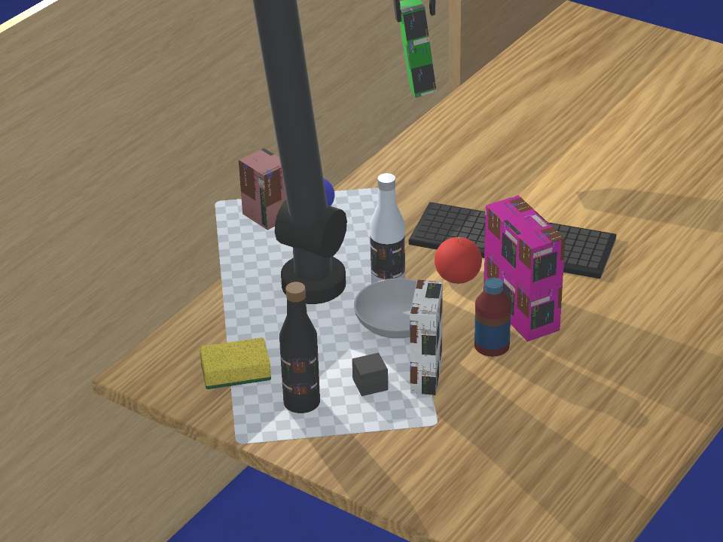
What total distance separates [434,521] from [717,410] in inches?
20.50

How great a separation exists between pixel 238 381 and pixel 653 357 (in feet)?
2.27

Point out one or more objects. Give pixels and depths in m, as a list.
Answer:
- box (425,336): 2.720 m

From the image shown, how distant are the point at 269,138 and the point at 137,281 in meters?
0.46

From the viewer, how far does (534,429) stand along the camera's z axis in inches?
106.96

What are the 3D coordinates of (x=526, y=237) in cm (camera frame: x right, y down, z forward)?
(27.1, -5.5, 280.9)

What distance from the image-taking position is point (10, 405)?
10.516 feet

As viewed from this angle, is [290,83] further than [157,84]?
No

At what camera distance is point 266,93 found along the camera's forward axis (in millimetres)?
3589

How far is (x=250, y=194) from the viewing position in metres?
3.17

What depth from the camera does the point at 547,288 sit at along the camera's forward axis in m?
2.85

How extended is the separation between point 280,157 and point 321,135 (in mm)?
996

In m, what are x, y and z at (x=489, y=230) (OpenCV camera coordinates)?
(0.218, -0.068, 2.903)

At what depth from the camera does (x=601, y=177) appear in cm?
330.3

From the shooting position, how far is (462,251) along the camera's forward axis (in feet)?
9.80

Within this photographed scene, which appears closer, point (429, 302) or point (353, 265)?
point (429, 302)

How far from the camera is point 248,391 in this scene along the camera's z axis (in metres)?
2.81

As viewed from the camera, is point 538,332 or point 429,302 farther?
point 538,332
